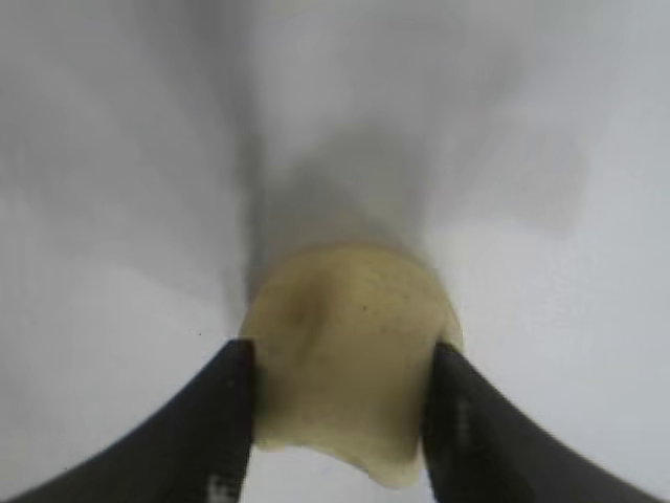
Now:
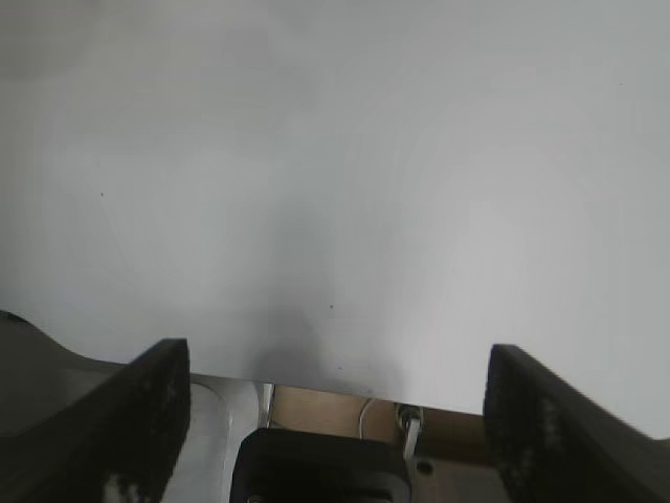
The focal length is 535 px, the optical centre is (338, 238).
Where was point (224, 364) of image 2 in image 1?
out of view
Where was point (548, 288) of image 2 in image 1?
out of view
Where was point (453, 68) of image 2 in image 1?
out of view
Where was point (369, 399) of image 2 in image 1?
out of view
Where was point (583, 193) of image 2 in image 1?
out of view
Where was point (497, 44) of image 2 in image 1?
out of view
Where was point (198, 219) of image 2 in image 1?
out of view
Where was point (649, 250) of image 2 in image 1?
out of view
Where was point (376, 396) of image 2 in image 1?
out of view
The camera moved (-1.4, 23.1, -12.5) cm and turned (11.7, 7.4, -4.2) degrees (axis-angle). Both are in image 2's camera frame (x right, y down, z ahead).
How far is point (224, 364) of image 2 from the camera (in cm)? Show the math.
In image 1: out of view, so can't triangulate
Depth by eye ≈ 29.8 cm
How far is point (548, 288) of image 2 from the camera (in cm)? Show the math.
In image 1: out of view, so can't triangulate
Depth by eye ≈ 29.3 cm
